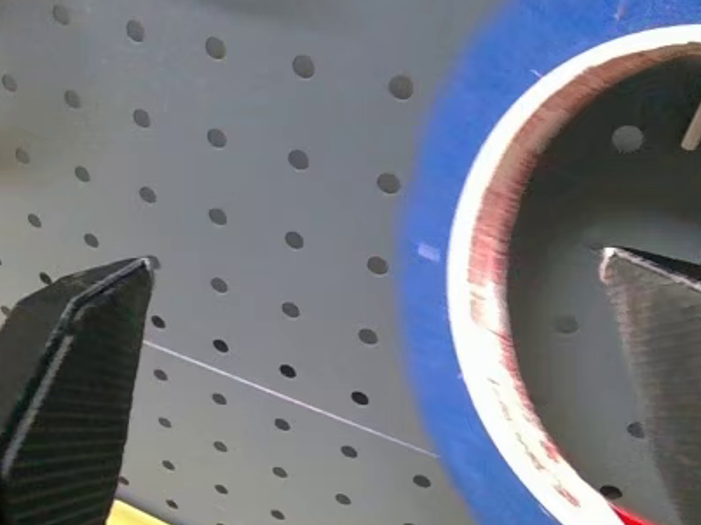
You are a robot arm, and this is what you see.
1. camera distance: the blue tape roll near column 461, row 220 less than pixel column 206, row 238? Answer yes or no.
yes
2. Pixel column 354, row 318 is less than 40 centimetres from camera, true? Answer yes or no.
yes
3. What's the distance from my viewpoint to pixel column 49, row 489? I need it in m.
0.07 metres
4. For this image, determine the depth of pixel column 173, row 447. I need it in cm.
27 centimetres
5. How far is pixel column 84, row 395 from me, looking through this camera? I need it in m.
0.07 metres
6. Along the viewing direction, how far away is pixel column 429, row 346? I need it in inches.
6 inches
